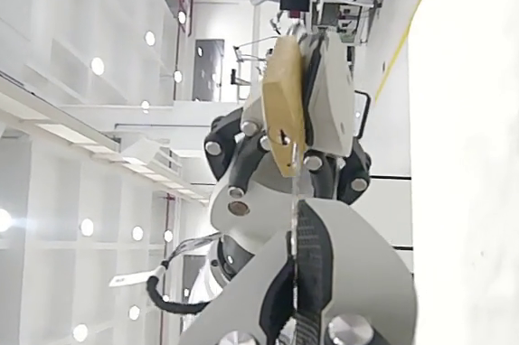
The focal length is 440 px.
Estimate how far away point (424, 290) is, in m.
0.557
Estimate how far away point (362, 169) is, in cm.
21.8
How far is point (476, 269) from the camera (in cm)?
39.0
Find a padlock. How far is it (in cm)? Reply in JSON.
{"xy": [285, 104], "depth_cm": 16.5}
